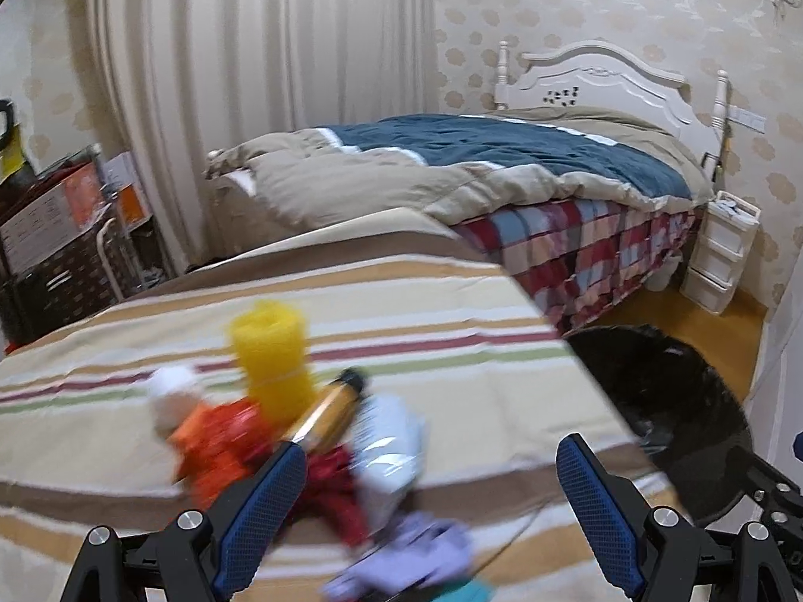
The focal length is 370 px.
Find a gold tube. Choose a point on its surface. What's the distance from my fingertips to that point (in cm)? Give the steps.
Where the fingertips would meet: at (427, 442), depth ≈ 13.1 cm
Gold tube: at (323, 414), depth ≈ 20.6 cm
Ahead = object depth - fingertip depth = 20.6 - 13.1 = 7.5 cm
Right of the fingertips ≈ -6.1 cm
Down from the fingertips ≈ 0.5 cm
Distance = sqrt(ahead^2 + right^2 + down^2) = sqrt(7.5^2 + (-6.1)^2 + 0.5^2) = 9.7 cm
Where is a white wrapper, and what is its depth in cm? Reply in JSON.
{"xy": [389, 453], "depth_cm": 18.1}
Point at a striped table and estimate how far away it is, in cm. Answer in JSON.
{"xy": [127, 363], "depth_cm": 26.5}
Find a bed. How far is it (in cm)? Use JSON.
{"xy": [544, 184], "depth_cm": 59.4}
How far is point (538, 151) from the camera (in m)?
0.72
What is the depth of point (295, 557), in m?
0.16
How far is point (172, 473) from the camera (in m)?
0.19
